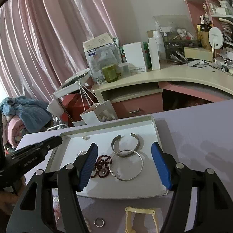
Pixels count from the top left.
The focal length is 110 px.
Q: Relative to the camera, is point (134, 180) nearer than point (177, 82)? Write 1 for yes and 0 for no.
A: 1
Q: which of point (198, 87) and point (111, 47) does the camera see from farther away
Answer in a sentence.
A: Comparing point (198, 87) with point (111, 47), the object at greater depth is point (111, 47).
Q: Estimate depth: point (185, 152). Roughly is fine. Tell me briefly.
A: The range from the camera to point (185, 152) is 19 cm.
